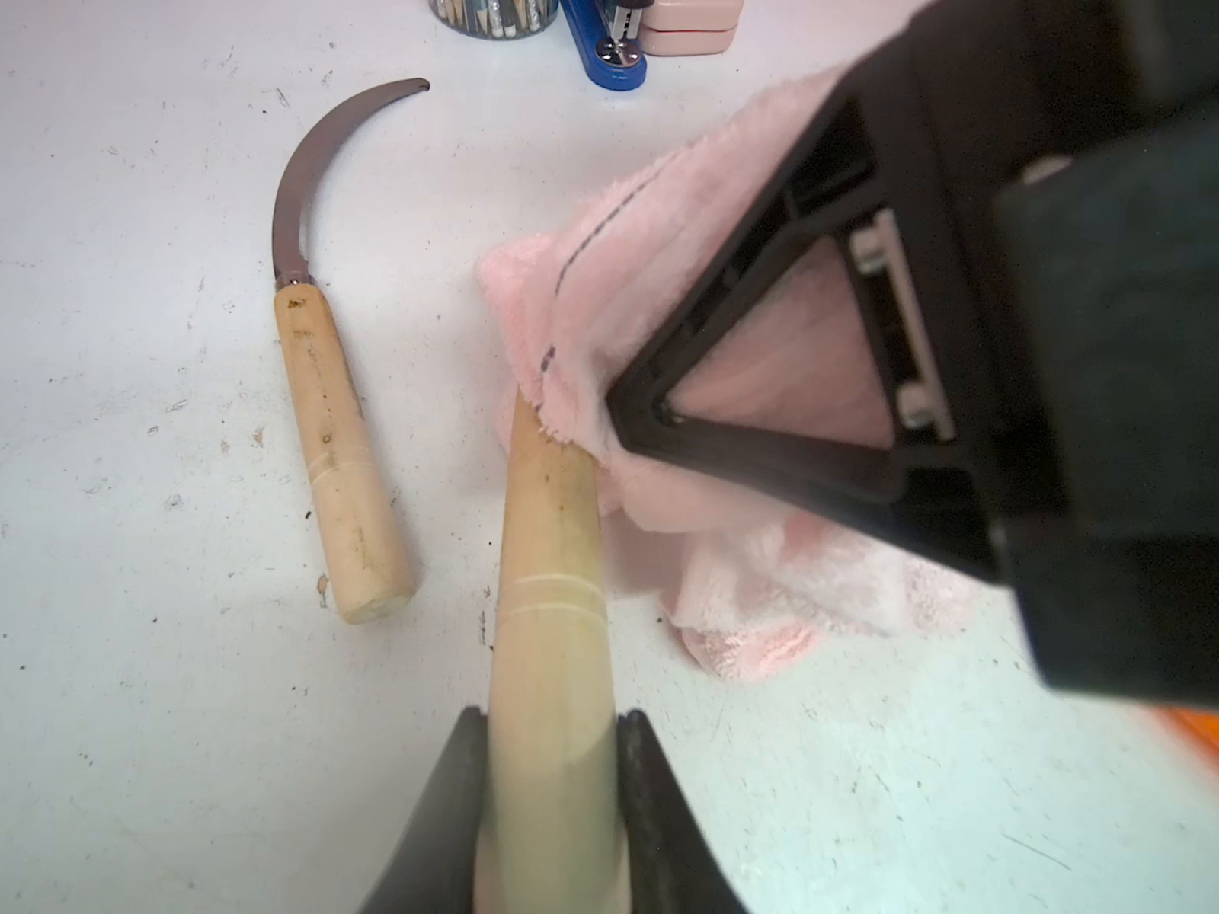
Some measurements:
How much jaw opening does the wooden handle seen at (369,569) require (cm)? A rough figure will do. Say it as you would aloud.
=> two centimetres
